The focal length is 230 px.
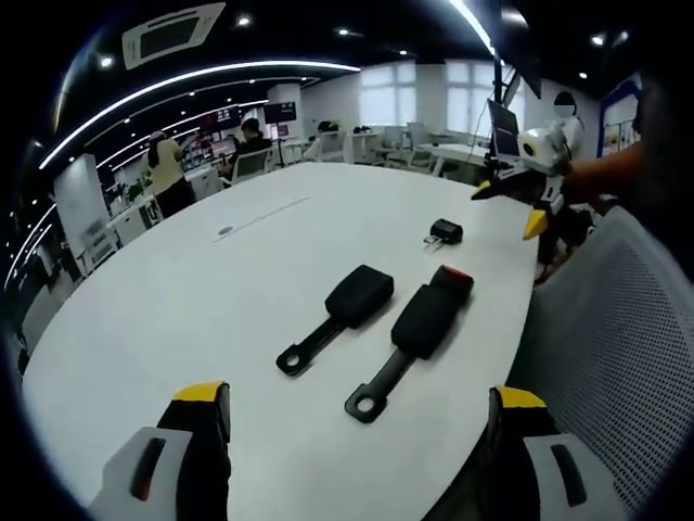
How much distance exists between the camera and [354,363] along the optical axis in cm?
21.2

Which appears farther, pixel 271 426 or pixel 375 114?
pixel 375 114

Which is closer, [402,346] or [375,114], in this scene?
[402,346]

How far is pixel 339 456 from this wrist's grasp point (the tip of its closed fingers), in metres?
0.091

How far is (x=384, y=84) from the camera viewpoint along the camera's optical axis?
3.531 meters

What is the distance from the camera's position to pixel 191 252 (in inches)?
15.64

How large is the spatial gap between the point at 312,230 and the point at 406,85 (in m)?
4.816

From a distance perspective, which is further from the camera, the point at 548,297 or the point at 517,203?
the point at 517,203

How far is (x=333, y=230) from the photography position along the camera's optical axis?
416 mm

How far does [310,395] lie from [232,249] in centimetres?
32.4

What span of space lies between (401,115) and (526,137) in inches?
183.40

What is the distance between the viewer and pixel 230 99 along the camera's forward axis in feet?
13.335

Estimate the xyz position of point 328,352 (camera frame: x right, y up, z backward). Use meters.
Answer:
(-0.029, -0.078, -0.223)

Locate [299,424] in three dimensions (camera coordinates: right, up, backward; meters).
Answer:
(-0.049, -0.128, -0.163)

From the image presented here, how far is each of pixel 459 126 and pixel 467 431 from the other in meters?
4.602

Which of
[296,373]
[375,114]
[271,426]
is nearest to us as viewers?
[271,426]

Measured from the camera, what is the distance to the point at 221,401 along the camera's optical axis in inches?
3.26

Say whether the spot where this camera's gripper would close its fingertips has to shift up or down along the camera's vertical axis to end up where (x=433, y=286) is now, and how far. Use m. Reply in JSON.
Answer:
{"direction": "up", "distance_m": 0.046}

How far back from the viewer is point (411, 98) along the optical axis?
3.445m

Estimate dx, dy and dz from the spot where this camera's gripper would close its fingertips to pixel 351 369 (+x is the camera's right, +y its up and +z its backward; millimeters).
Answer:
(-8, -31, -91)

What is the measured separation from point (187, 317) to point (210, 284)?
7.0cm

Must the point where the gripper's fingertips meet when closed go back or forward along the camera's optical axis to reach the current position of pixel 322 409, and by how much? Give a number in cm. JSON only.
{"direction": "forward", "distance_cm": 6.0}

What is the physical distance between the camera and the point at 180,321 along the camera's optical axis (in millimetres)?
251

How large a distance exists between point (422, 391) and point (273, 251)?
1.020 feet

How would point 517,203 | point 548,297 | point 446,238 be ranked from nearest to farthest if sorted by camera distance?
point 548,297 < point 446,238 < point 517,203

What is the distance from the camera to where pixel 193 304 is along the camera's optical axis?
0.278 metres

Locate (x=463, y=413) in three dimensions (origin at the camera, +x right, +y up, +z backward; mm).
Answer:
(95, -122, -161)
